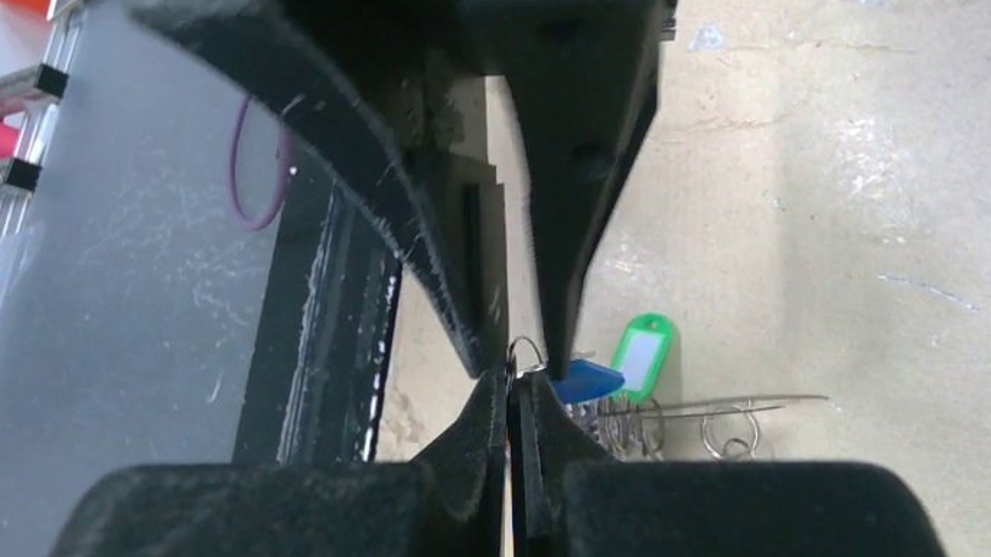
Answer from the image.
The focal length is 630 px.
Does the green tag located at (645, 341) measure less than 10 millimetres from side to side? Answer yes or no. No
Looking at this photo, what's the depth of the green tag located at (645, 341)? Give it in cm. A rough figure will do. 29 centimetres
